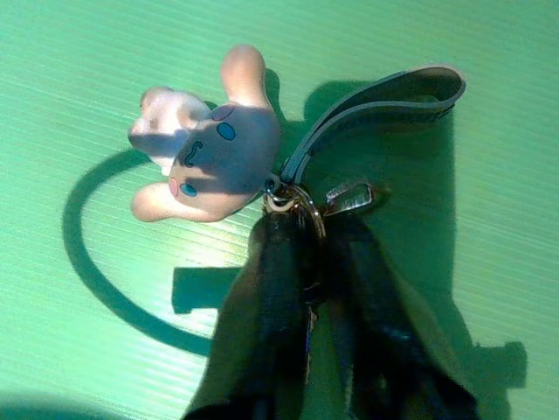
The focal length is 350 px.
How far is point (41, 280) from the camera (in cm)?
10.2
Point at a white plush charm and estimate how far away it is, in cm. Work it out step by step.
Pixel: (206, 158)
Opposite edges: (128, 139), (278, 130)
Size in pixels = √((278 − 128)² + (139 − 130)²) = 150 px
True size ≈ 4.3 cm
Depth = focal length × true size / size in pixels = 350 × 4.3 / 150 = 10.0 cm
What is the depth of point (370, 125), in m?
0.101
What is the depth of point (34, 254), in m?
0.102
